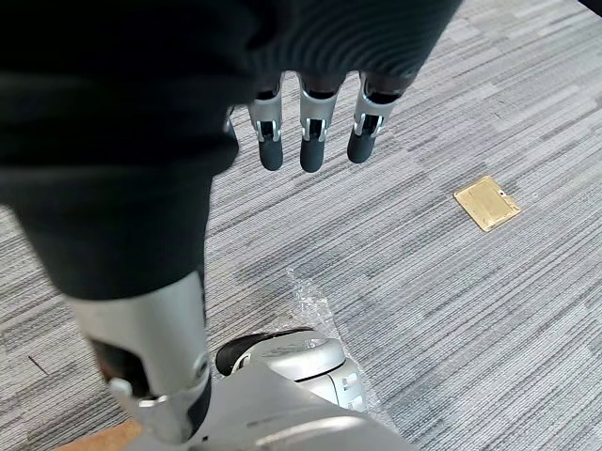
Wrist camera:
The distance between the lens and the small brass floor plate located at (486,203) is 68 centimetres.
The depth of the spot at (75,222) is 6 centimetres.
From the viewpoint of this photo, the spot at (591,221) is 68 centimetres away.
